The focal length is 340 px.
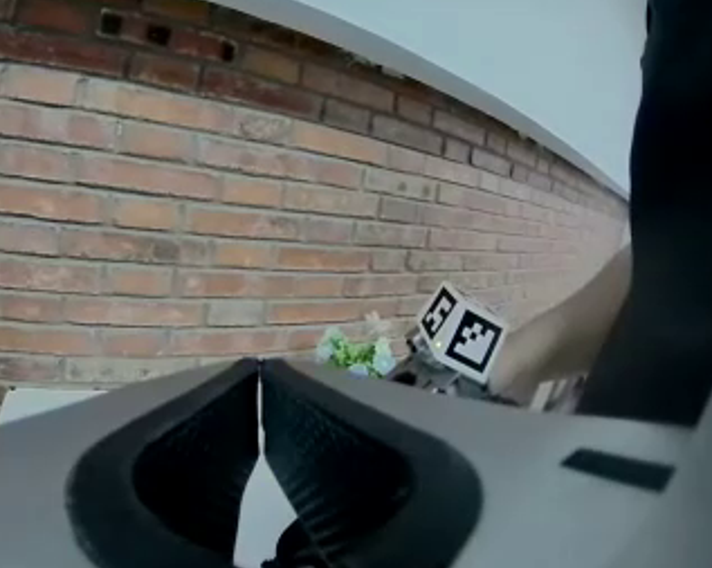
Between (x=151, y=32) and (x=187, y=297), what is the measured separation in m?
0.458

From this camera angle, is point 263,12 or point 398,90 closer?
point 263,12

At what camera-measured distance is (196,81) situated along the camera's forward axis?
1.400 ft

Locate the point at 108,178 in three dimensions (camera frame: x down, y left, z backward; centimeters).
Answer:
(-14.7, 36.6, -39.8)

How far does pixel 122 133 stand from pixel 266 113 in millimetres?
251

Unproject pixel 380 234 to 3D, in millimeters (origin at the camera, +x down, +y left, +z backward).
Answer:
(-110, -58, -786)

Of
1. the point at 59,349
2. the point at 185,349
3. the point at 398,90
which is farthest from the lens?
the point at 398,90

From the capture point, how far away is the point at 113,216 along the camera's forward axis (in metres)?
0.423

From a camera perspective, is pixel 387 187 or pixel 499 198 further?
pixel 499 198

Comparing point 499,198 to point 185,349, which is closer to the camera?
point 185,349

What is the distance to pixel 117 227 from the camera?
0.435m

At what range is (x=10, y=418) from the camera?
1.149ft

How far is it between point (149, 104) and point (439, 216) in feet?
2.402

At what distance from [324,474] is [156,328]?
557 millimetres

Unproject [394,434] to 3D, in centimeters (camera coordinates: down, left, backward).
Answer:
(3.3, -0.9, -7.8)

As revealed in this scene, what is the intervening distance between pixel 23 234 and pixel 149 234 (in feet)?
0.665

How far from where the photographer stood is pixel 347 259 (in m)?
0.747

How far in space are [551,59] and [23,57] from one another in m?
1.235

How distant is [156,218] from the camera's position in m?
0.467

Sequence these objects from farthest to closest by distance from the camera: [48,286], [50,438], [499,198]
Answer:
[499,198] → [48,286] → [50,438]

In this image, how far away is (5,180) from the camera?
300 mm

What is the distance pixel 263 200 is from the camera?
22.78 inches

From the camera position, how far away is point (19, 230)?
0.336 metres
